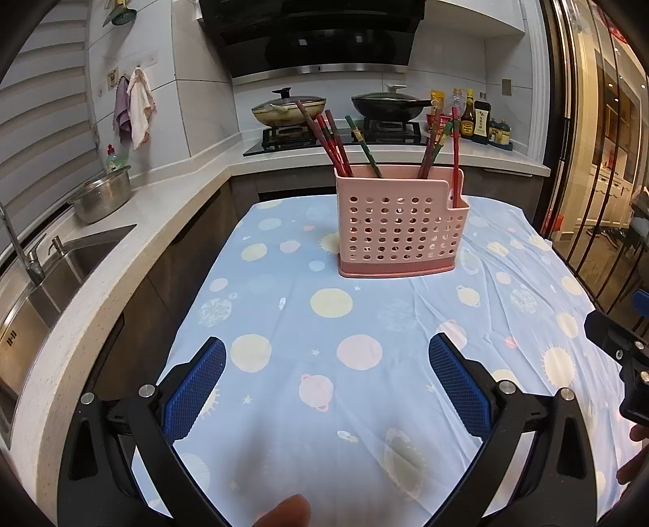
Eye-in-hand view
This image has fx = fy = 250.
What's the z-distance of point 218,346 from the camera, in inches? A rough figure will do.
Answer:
4 in
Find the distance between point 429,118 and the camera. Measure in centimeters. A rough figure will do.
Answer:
102 cm
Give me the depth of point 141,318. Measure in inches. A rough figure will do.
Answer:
14 in
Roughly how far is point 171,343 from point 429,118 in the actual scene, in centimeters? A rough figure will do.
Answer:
136 cm
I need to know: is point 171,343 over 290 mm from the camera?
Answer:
yep
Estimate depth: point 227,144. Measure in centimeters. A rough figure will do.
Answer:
101 cm
